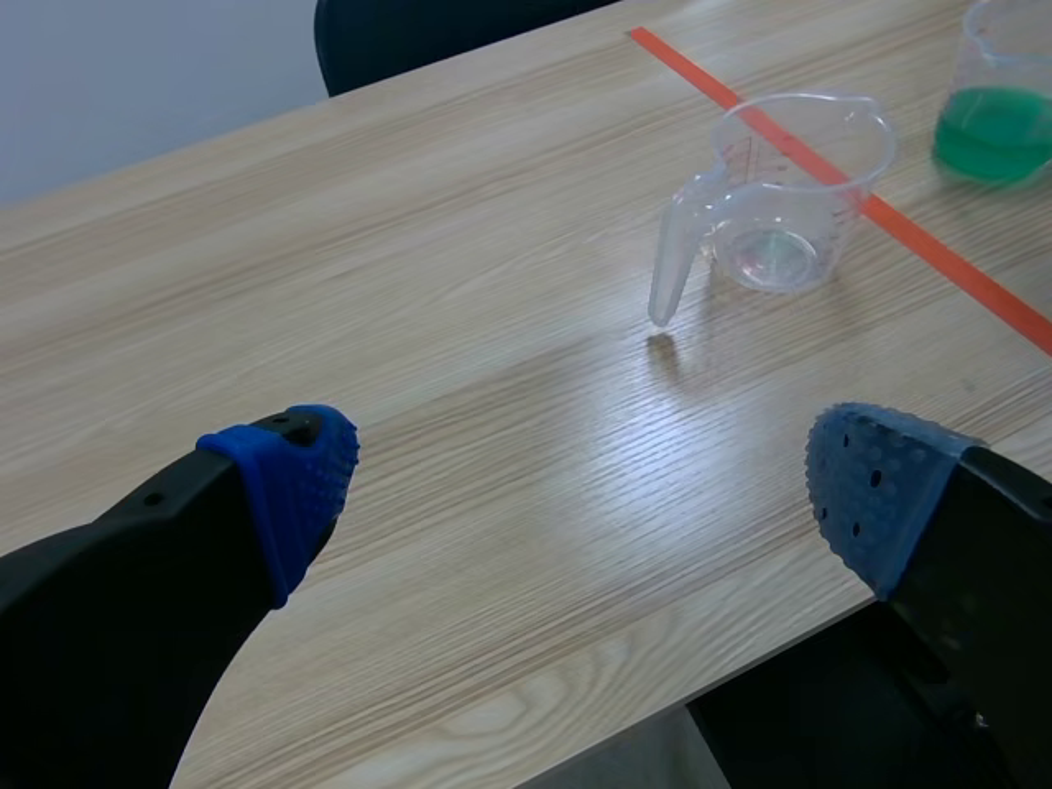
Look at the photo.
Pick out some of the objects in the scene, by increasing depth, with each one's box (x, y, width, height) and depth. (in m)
- red tape strip: [630, 28, 422, 327]; 0.359 m
- clear plastic measuring cup: [649, 94, 247, 231]; 0.397 m
- cup with green liquid: [934, 0, 118, 184]; 0.399 m
- black chair: [314, 0, 301, 95]; 0.606 m

